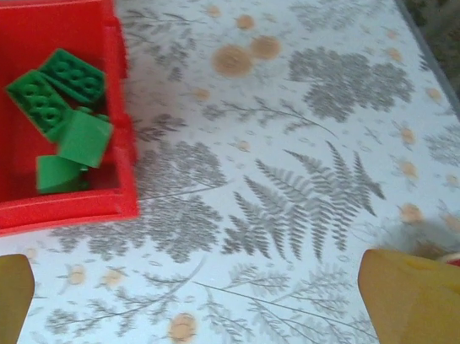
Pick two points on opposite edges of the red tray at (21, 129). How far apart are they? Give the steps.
True size ≈ 18.2 cm
Opposite edges: (11, 0), (30, 229)
Apparent size = √((30 - 11)² + (229 - 0)²) = 230 px
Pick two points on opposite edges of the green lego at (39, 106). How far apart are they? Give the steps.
True size ≈ 3.2 cm
Opposite edges: (28, 116), (56, 92)
Apparent size = √((56 - 28)² + (116 - 92)²) = 37 px
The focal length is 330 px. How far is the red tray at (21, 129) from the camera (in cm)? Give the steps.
Distance from the camera = focal length · true size / apparent size = 330 · 18.2 / 230 = 26.1 cm
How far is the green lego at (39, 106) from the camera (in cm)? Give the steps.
Distance from the camera = focal length · true size / apparent size = 330 · 3.2 / 37 = 28.5 cm
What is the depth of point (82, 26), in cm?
28.8
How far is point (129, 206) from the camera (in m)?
0.247
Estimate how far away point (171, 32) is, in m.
0.355
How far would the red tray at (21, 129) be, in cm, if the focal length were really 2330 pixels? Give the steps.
Distance from the camera = focal length · true size / apparent size = 2330 · 18.2 / 230 = 184.4 cm
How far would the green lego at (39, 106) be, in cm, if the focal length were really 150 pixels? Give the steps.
Distance from the camera = focal length · true size / apparent size = 150 · 3.2 / 37 = 13.0 cm
